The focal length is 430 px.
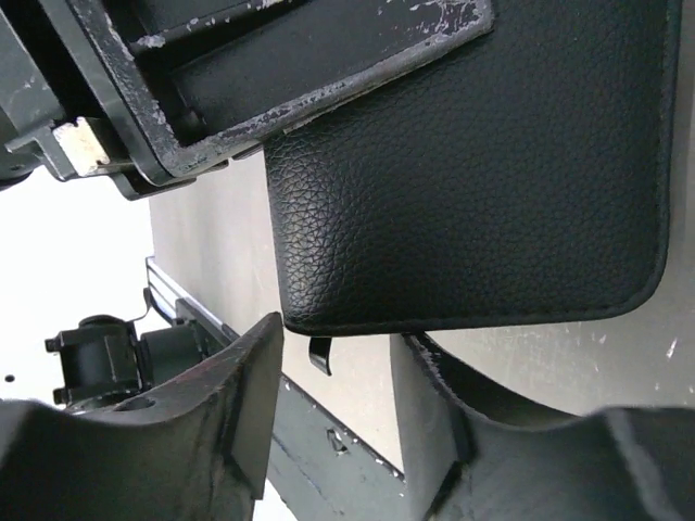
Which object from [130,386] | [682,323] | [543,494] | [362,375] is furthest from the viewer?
[130,386]

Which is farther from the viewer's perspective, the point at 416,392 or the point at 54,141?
the point at 416,392

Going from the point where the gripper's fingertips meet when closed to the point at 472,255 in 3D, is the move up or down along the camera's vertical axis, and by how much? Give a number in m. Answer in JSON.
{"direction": "up", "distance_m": 0.022}

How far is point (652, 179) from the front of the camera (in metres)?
0.104

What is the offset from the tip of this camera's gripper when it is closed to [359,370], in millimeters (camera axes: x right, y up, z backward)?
(11, -43, -102)

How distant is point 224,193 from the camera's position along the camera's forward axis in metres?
0.391

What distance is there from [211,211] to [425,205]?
0.357 meters

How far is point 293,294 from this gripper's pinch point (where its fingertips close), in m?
0.035

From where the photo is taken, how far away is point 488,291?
11.1cm

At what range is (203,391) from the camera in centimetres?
8.1

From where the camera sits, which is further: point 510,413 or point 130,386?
point 130,386

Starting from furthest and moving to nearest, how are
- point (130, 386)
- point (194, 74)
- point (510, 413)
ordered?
point (130, 386)
point (194, 74)
point (510, 413)

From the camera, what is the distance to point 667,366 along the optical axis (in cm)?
12.2

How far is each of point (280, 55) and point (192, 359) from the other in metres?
0.426

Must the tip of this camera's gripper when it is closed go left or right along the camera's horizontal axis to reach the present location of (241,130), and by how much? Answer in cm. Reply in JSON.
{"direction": "left", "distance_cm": 1.8}

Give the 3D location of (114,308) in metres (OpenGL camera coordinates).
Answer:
(-0.395, -0.076, -0.716)

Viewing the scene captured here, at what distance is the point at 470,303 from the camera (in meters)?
0.112

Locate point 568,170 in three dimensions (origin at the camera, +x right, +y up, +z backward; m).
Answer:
(0.055, 0.023, -0.104)

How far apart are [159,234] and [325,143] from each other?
60.2 cm

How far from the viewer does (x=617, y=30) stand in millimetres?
98

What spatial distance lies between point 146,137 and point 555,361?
0.474 feet

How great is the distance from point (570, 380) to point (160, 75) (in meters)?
0.152

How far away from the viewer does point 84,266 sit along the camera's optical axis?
0.675 meters

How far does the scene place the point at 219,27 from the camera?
0.086 metres

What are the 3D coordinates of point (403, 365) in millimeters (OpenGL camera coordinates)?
(16, -29, -122)

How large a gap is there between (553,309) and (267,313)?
268 mm

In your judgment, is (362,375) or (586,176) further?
(362,375)
